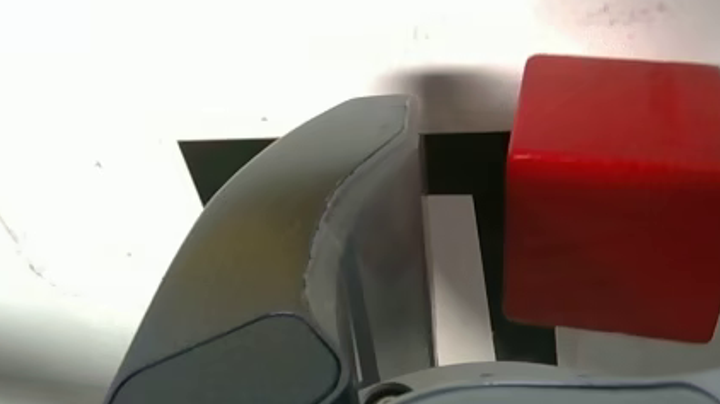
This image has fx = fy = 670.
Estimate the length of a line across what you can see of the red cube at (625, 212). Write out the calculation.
True span ≈ 5.4 cm
Endpoints: (612, 331), (643, 62)
Apparent span = √((643 - 612)² + (331 - 62)²) = 271 px
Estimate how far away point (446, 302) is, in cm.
19.2
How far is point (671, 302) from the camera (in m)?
0.117
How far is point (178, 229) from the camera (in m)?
0.201
